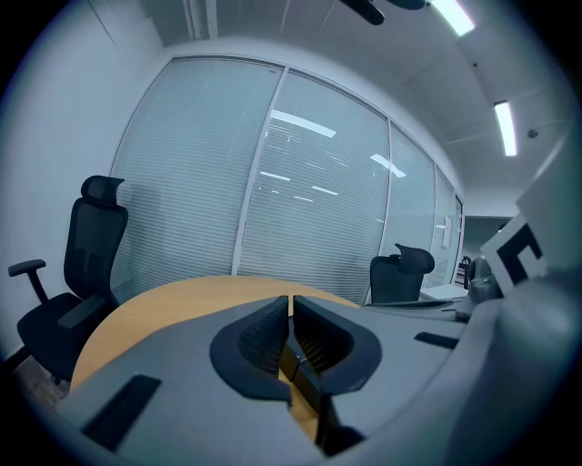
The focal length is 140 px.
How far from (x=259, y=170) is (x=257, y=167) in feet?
0.080

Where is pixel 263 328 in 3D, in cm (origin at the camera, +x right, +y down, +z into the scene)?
(-1.6, 5.7, 7.0)

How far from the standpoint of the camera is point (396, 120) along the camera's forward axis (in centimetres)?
103.4

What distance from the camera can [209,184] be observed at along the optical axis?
0.688m

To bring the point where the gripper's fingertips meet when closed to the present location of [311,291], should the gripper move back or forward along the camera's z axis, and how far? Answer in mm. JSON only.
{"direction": "forward", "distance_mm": 586}

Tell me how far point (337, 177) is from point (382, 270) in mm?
657

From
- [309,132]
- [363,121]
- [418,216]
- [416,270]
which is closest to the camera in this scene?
[416,270]

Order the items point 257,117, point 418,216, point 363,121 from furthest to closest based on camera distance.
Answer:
point 418,216 → point 363,121 → point 257,117

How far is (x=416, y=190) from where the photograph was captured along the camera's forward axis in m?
1.150

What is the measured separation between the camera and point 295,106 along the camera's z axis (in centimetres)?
77.6

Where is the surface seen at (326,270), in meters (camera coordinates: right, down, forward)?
(0.249, 0.277, 0.907)

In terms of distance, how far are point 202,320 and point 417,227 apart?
1.823m

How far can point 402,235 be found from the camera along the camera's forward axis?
1.109 metres

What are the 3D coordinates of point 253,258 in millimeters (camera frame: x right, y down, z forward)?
(-218, 159, 772)

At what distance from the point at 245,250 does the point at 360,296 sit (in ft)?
3.226

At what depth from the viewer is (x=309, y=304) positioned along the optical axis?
87 millimetres

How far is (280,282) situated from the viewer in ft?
2.453

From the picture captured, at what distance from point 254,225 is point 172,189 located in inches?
21.13

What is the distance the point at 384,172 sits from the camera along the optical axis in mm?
1012

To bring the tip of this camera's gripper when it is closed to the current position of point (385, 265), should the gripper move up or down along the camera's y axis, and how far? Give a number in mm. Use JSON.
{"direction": "down", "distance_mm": 143}

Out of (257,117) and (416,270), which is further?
(257,117)

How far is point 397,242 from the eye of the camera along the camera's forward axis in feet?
3.598

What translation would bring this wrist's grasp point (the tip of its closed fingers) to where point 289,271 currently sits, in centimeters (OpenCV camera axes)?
(-1.5, 20.3, 72.5)

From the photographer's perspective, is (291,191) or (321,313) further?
(291,191)

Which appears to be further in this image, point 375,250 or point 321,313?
point 375,250

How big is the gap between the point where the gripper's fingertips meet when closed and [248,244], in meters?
0.697

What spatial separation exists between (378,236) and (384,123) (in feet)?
3.766
